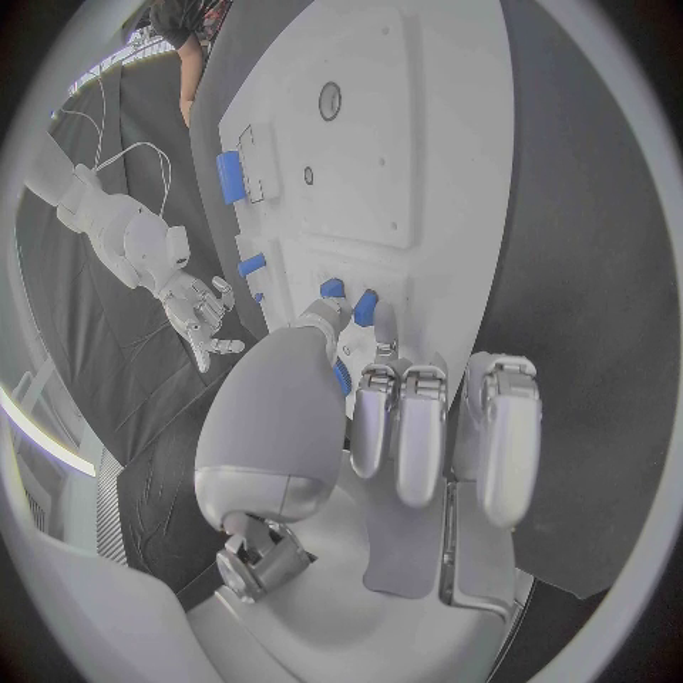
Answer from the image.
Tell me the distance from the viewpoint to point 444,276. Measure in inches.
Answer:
Close to 4in.
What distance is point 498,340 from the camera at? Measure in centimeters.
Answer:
That's 10cm.
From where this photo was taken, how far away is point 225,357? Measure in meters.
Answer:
It's roughly 1.16m from the lens.
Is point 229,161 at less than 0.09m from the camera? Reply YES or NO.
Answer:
NO
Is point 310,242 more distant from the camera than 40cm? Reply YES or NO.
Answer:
NO
